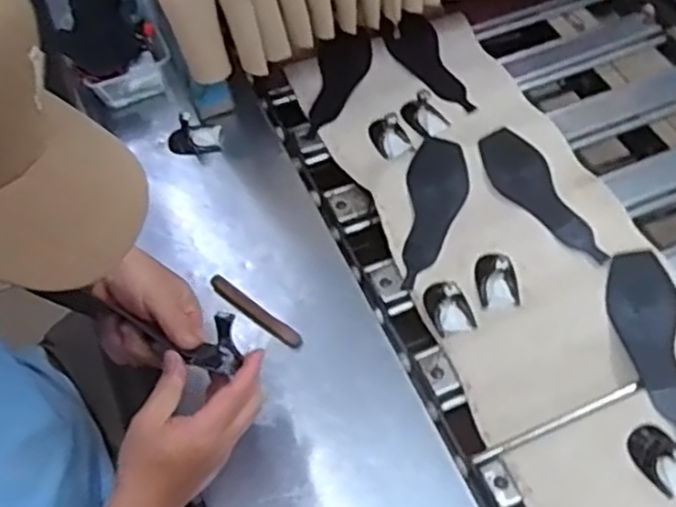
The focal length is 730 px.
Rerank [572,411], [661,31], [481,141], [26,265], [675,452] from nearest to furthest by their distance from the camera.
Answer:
[26,265] → [675,452] → [572,411] → [481,141] → [661,31]

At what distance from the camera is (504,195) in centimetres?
93.0

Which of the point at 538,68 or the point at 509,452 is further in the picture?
the point at 538,68

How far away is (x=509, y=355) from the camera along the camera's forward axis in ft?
2.647

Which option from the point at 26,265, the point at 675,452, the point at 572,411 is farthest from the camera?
the point at 572,411

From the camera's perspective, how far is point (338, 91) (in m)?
1.075

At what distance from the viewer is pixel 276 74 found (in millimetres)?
1095

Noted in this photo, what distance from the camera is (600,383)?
0.779 m

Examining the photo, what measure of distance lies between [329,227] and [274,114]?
0.860 feet

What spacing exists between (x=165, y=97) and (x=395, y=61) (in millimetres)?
341

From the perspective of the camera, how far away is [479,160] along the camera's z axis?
3.183ft

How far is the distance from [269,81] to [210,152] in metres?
0.159

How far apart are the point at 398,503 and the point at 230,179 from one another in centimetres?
48.4

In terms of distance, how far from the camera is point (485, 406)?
781 millimetres

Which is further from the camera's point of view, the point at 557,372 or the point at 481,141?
the point at 481,141

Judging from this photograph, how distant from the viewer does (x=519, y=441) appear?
0.745 m

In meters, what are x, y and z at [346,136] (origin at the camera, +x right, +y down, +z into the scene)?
(0.012, -0.163, 1.018)

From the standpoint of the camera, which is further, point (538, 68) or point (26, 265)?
point (538, 68)

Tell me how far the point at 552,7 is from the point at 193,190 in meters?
0.674

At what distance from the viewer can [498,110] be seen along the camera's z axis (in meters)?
1.030

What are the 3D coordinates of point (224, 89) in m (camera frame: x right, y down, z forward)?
(-0.153, -0.222, 0.991)

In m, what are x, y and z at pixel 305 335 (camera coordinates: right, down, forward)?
(-0.035, 0.090, 0.801)

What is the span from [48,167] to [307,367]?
1.408 feet
